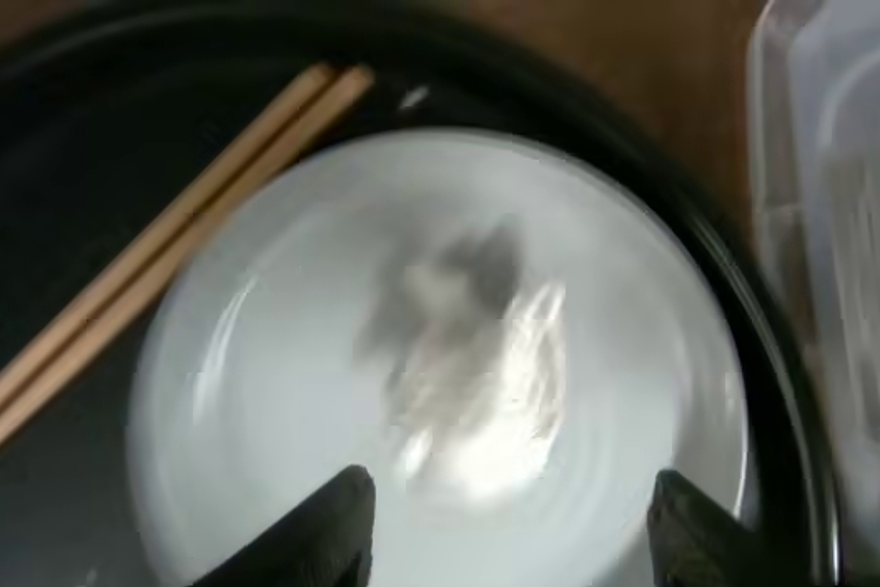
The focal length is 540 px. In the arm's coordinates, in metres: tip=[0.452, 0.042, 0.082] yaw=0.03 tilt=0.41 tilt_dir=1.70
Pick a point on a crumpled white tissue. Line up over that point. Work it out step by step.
Crumpled white tissue: pixel (479, 360)
Going straight down, the gripper lands at: (520, 398)
Gap right in the picture ≈ -0.014 m
Gap up in the picture ≈ 0.012 m
Picture right, in the arm's axes = (cos(yaw), sin(yaw)) = (cos(0.03), sin(0.03)) = (1.000, 0.030)
Picture up, in the arm's axes = (-sin(yaw), cos(yaw)) = (-0.030, 1.000)
Move = gap right × picture right + gap up × picture up = -0.014 × (1.000, 0.030) + 0.012 × (-0.030, 1.000) = (-0.014, 0.012) m
New position = tip + move = (0.452, 0.042) + (-0.014, 0.012) = (0.438, 0.054) m
Length of the move = √((-0.014)² + 0.012²) = 0.018 m
Lined up before the move (within 0.02 m)? 0.018 < 0.02, so yes
